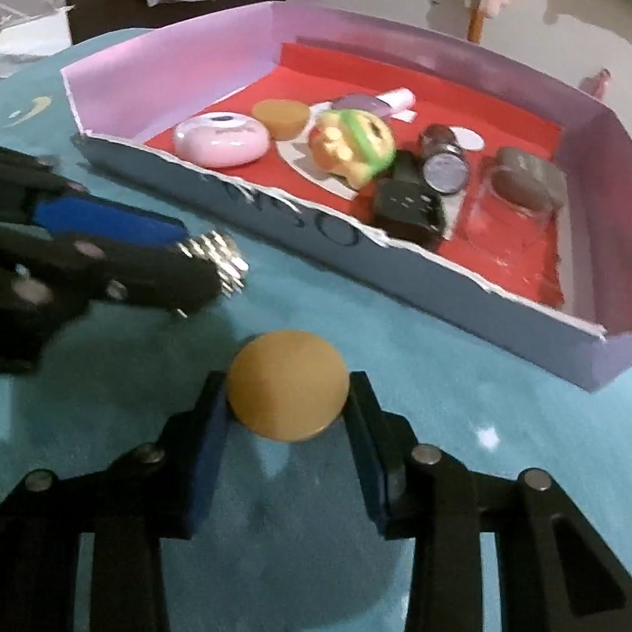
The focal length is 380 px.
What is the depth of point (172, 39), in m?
0.22
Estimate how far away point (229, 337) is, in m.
0.14
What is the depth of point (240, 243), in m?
0.17
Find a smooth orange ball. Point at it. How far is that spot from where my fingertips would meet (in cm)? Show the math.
Where the fingertips would meet: at (289, 391), depth ≈ 12.9 cm
Smooth orange ball: at (288, 385), depth ≈ 11.3 cm
Ahead = object depth − fingertip depth = 11.3 − 12.9 = -1.6 cm
Right of the fingertips ≈ 0.0 cm
Down from the fingertips ≈ -0.6 cm
Straight-line distance = √(ahead² + right² + down²) = √((-1.6)² + 0.0² + (-0.6)²) = 1.7 cm
